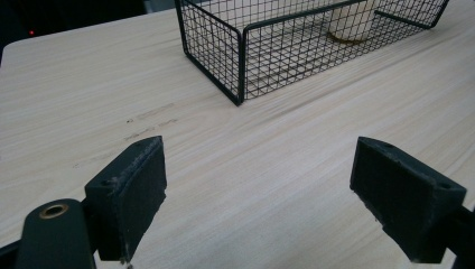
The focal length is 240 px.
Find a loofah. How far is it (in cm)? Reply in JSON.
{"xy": [352, 20], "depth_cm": 34.5}
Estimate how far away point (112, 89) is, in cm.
29.8
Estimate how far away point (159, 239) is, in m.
0.164
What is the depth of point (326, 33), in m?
0.388
